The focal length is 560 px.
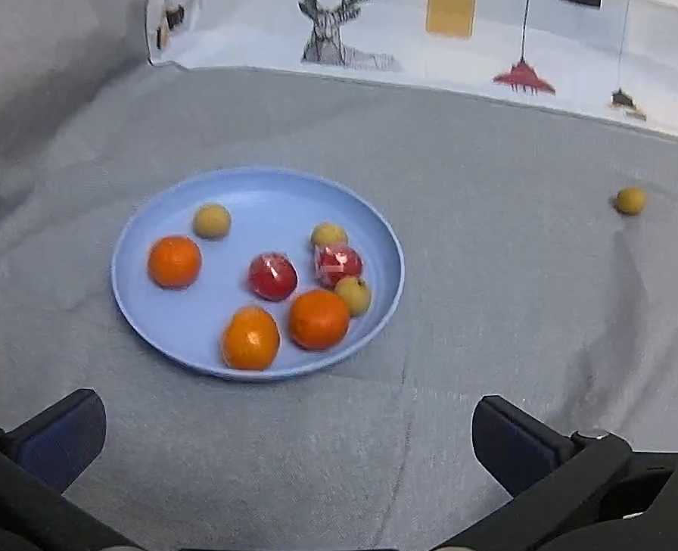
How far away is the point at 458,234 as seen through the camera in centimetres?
44.3

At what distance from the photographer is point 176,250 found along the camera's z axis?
0.370 m

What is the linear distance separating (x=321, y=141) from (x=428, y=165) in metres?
0.103

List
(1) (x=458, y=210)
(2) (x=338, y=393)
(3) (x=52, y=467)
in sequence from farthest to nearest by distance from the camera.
(1) (x=458, y=210) > (2) (x=338, y=393) > (3) (x=52, y=467)

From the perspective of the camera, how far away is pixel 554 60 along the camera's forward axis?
652 millimetres

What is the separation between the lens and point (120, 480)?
281mm

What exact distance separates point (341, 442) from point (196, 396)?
0.293 feet

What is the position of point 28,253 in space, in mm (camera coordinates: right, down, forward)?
(-236, -16, 387)

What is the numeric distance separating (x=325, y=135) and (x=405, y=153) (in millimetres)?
79

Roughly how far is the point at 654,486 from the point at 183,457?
0.869 ft

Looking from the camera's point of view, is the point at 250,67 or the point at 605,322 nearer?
the point at 605,322

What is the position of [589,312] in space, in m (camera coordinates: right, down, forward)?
(0.184, 0.027, 0.388)

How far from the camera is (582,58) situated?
25.51 inches

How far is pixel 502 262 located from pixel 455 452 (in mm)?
169

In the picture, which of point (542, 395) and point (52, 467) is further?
point (542, 395)

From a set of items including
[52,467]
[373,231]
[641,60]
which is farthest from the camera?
[641,60]

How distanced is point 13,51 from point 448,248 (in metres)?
0.386

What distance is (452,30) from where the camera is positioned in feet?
2.184

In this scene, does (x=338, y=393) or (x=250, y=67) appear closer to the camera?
(x=338, y=393)

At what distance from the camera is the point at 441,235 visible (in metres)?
0.440

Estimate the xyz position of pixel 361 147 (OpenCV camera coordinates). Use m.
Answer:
(0.022, -0.119, 0.519)

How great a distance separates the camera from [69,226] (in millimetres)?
411

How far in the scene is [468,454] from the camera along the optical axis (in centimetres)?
30.7
